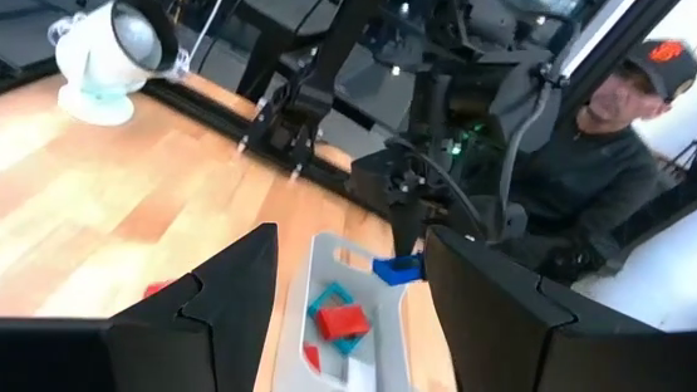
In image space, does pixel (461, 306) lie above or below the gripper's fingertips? Below
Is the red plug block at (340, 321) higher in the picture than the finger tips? No
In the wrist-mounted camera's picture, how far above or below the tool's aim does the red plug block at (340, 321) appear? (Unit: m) Down 0.278m
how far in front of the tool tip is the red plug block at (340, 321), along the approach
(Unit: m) Approximately 0.296m
